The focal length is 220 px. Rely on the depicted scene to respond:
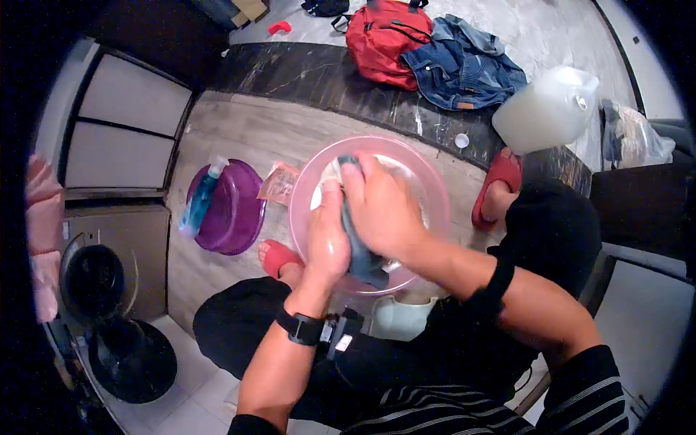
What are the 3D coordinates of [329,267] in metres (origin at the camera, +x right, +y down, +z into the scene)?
(-0.032, 0.041, 0.225)

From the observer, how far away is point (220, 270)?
71.2 cm

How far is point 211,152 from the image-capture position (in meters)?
0.72

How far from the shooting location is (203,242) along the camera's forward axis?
2.072ft

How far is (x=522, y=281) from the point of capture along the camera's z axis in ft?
0.55

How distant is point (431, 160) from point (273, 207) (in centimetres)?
50.0

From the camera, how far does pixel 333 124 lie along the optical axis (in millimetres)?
634

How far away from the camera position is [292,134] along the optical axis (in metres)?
0.68

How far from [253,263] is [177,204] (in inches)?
19.12

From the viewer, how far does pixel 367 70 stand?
49.1cm

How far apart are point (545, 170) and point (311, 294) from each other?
75.0 cm

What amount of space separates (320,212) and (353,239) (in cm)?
4.5

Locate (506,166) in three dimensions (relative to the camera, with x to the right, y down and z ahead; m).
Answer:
(0.428, -0.178, 0.528)

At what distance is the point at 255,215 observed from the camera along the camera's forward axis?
654mm

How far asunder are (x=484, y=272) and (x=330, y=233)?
0.15 metres

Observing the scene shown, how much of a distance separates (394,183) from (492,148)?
510 mm

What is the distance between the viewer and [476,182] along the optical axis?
578 mm

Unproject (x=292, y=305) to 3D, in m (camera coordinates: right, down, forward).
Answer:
(-0.075, 0.086, 0.227)
